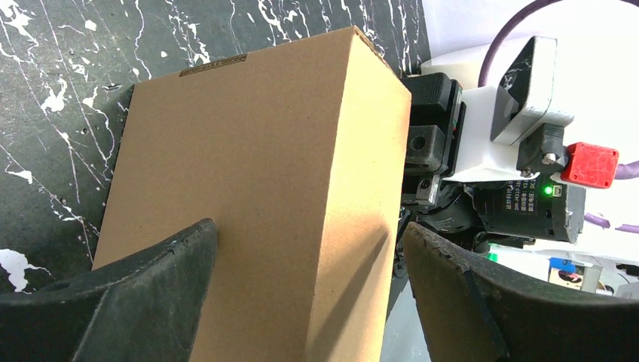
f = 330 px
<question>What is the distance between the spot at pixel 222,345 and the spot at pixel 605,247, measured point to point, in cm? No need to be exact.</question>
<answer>Approx. 35 cm</answer>
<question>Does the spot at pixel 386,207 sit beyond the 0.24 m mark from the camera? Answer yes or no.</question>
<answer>No</answer>
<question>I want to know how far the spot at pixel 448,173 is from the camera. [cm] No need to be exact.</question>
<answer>Approx. 19 cm</answer>
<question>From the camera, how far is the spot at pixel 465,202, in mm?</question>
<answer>Approx. 251 mm</answer>
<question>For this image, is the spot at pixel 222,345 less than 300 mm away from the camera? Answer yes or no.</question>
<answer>Yes</answer>
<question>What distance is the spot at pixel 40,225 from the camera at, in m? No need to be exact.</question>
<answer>Approx. 0.19 m</answer>
